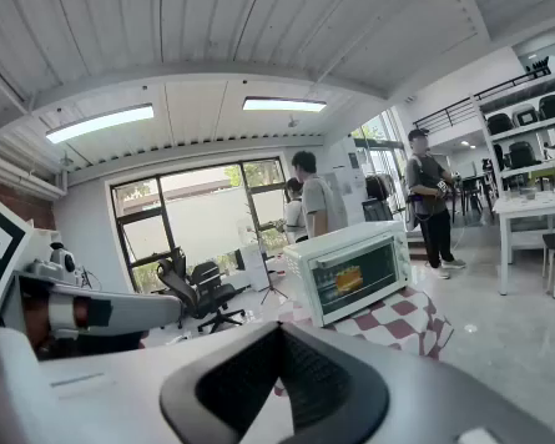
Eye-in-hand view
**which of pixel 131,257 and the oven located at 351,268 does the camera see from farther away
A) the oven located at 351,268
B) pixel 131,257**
B

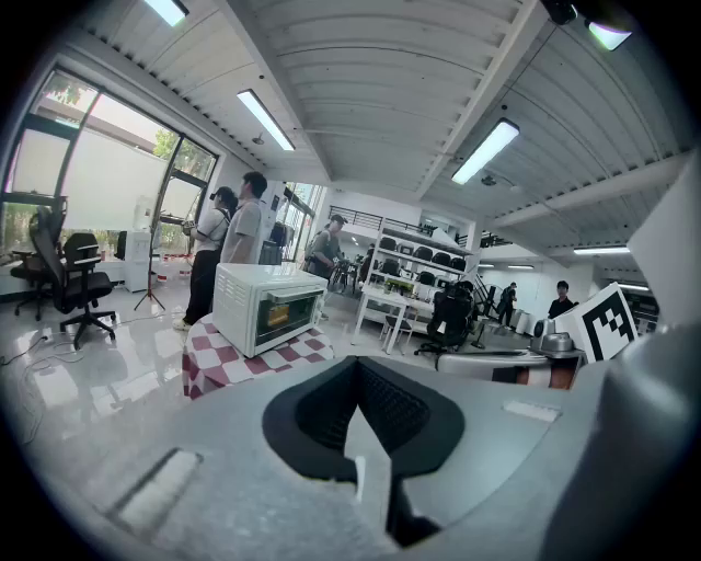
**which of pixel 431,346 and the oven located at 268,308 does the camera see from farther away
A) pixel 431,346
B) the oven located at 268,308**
A

